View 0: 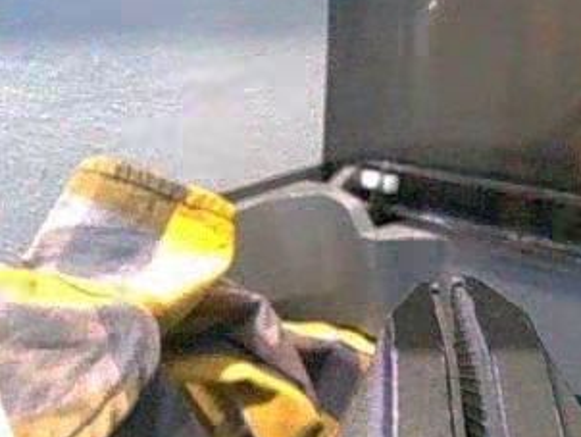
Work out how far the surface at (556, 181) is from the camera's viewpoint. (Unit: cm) 39.1 centimetres
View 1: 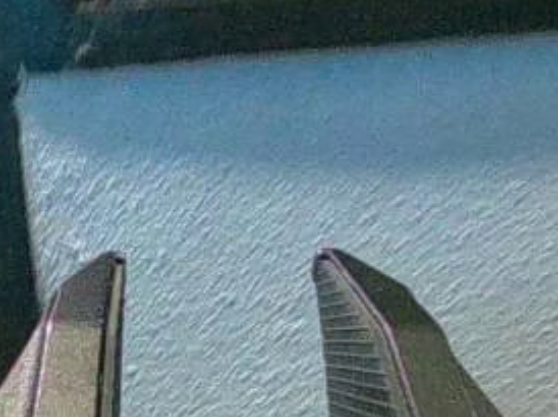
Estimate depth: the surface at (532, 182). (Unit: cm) 33.2 centimetres
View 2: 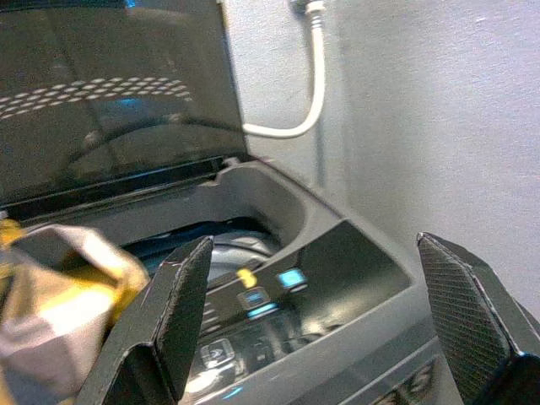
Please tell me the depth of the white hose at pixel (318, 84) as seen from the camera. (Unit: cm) 71.4 centimetres
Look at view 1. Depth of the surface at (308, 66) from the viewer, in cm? 30.4 centimetres
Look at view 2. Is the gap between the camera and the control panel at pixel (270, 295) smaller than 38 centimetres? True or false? true
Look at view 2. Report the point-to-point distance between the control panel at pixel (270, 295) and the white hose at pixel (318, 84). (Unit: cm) 55.0 centimetres
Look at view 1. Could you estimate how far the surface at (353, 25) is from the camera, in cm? 30.6 centimetres
